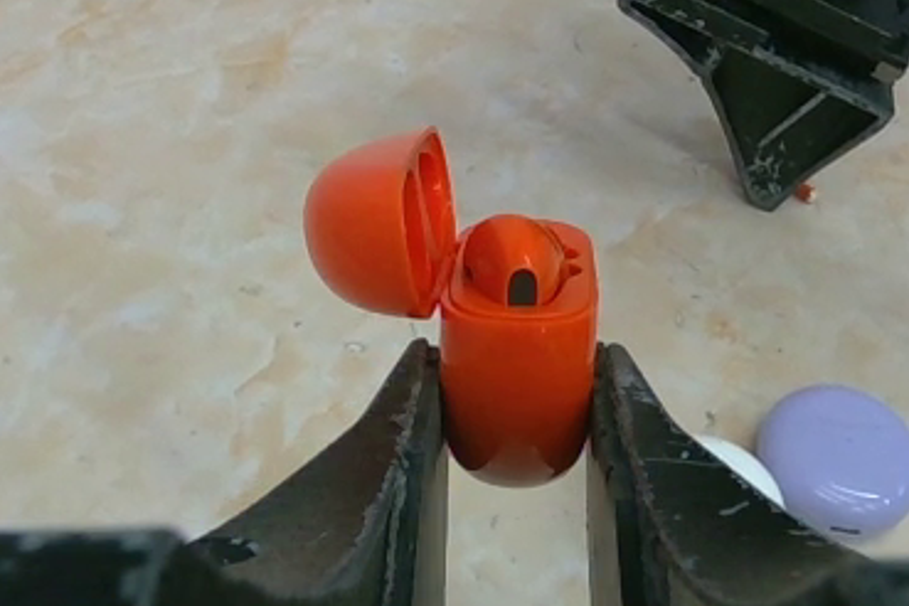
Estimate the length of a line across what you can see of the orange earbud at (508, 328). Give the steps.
True size: about 4.7 cm
Endpoints: (371, 143), (586, 434)
Apparent size = sqrt((586 - 371)^2 + (434 - 143)^2) = 362 px
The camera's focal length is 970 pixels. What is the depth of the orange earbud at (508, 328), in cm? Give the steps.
Depth = focal length * true size / apparent size = 970 * 4.7 / 362 = 12.6 cm
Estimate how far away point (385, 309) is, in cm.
12.0
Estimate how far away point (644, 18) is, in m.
0.324
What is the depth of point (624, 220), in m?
0.382
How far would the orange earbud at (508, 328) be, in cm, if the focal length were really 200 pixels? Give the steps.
Depth = focal length * true size / apparent size = 200 * 4.7 / 362 = 2.6 cm
